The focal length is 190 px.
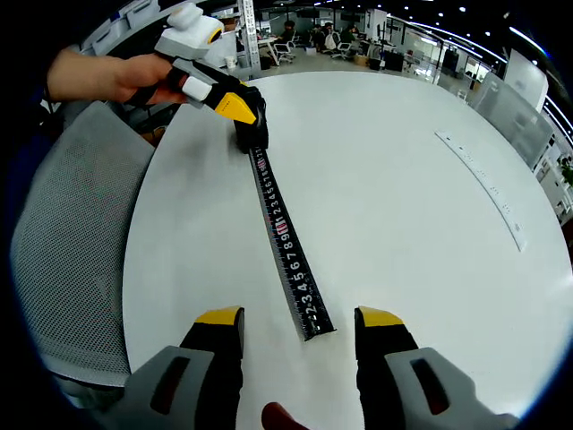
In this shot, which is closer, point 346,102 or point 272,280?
point 272,280

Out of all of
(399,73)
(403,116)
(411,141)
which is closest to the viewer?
(411,141)

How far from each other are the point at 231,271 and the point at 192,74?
0.702 feet

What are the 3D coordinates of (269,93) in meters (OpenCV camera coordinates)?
(-0.062, -0.312, 0.394)

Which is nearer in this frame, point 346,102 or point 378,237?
point 378,237

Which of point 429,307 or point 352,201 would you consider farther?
point 352,201

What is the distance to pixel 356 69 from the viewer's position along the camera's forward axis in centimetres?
302.3

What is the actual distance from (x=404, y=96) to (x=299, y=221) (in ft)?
1.713

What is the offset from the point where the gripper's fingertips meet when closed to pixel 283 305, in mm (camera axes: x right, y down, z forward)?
(-13, 11, 27)

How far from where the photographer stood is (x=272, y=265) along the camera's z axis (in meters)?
0.172

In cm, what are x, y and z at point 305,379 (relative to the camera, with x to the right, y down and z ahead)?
(0.9, 13.2, 11.6)

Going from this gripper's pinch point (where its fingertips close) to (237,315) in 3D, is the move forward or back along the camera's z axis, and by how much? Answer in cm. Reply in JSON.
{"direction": "back", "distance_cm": 3.3}

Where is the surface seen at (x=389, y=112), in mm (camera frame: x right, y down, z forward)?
(208, -233, 328)

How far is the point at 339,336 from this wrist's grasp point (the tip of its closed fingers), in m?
0.050

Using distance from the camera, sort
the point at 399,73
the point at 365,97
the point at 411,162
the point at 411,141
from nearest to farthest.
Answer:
the point at 411,162 → the point at 411,141 → the point at 365,97 → the point at 399,73

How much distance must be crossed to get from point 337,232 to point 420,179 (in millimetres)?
155

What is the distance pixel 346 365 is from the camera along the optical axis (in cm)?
12.0

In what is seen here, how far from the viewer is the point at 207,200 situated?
21.8cm

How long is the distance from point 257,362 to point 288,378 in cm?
3.0

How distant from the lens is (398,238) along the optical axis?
0.584 ft

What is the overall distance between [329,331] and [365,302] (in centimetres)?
4.8

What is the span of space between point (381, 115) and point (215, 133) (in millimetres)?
330

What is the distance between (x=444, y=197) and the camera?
203 millimetres

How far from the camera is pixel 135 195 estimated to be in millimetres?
256

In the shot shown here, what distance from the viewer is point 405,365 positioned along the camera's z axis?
45mm

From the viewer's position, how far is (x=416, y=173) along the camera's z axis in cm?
22.8

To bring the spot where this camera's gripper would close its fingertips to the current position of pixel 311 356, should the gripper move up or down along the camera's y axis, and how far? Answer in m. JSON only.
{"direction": "down", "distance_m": 0.051}
